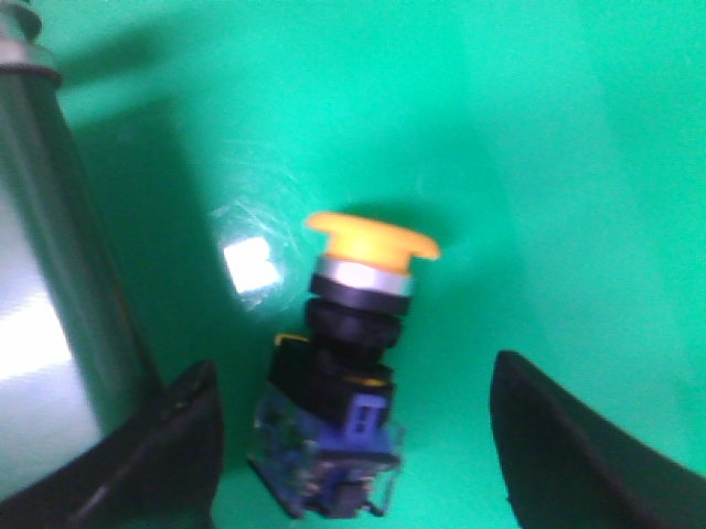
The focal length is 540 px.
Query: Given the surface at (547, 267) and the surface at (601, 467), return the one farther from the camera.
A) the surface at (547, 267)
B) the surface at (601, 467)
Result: A
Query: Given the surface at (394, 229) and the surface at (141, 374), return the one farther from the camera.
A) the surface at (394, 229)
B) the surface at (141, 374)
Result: A
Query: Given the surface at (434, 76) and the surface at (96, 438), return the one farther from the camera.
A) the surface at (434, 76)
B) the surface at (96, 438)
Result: A
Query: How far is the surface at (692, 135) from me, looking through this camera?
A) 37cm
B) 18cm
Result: B
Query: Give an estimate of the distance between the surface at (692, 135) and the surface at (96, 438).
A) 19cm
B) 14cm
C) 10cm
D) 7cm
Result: A
